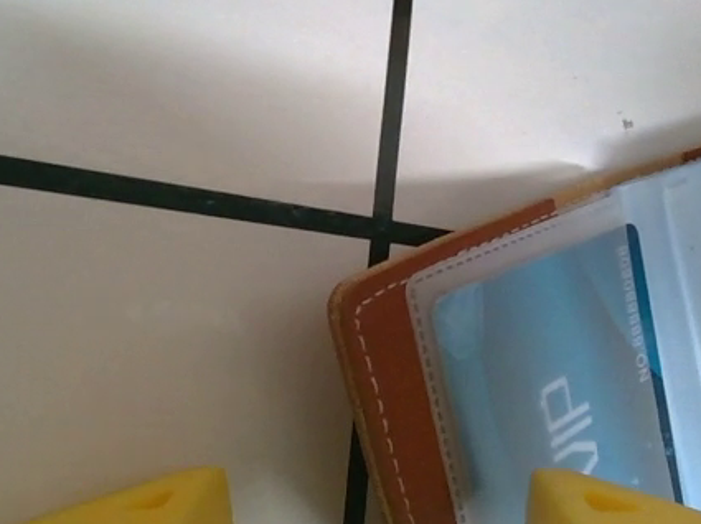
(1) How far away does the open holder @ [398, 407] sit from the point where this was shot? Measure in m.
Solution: ~0.096 m
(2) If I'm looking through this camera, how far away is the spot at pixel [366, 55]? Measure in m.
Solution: ~0.111 m
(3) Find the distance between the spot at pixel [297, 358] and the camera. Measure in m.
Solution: ~0.105 m
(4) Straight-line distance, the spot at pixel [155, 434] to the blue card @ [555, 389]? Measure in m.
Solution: ~0.065 m
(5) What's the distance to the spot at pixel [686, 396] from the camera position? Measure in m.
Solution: ~0.130 m
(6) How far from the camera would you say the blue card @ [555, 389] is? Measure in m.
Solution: ~0.111 m
